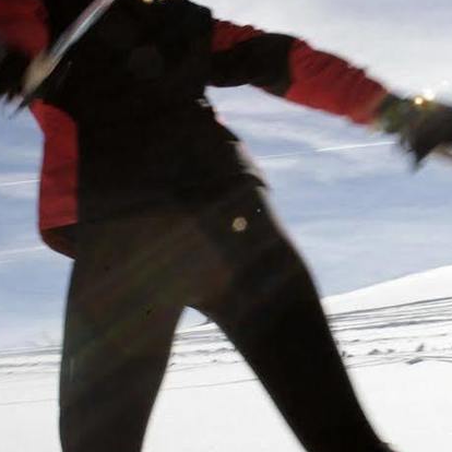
Going straight from the black pants located at (288, 369) to the person skiing located at (219, 263) covers 0.2 meters.
Measured from the camera, the glove located at (431, 126) is 2.1 meters away.
Of the two, the red jacket sleeve located at (294, 72) and the black pants, the farther is the red jacket sleeve.
The distance separating the red jacket sleeve located at (294, 72) and the glove located at (431, 126) is roughly 0.3 meters.
